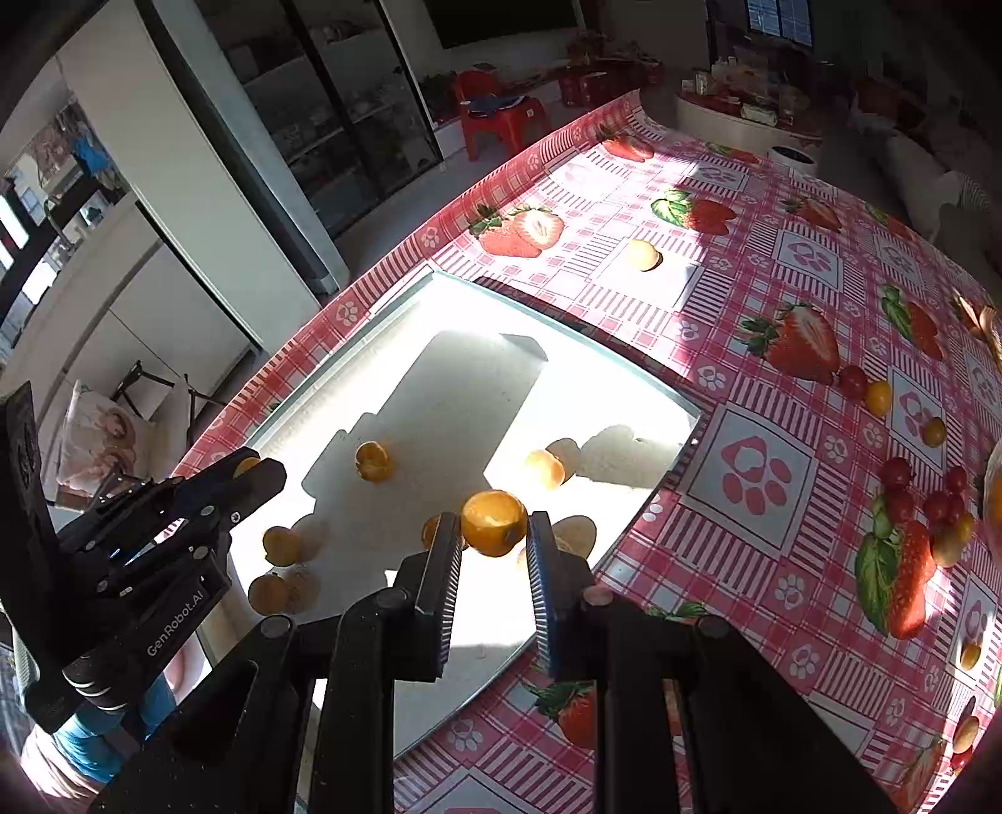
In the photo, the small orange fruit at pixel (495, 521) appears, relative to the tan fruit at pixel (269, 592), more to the right.
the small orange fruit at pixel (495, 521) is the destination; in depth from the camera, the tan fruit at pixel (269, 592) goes closer
